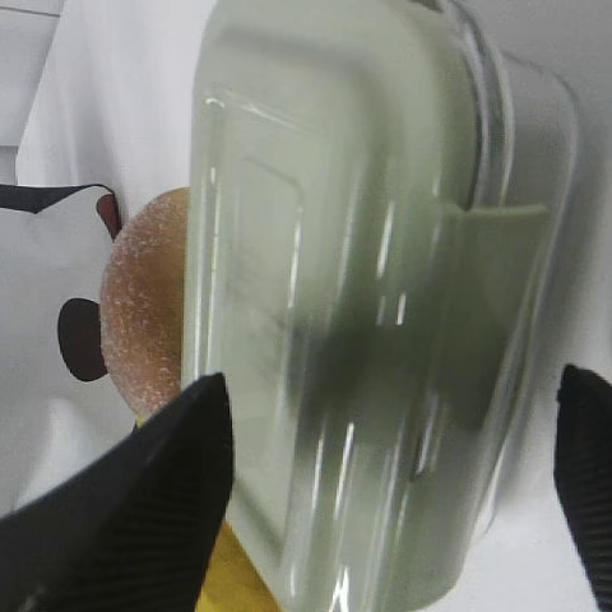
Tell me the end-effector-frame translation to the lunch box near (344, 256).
0.9cm left / 2.9cm up / 0.9cm forward
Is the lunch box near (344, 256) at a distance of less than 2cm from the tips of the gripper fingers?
no
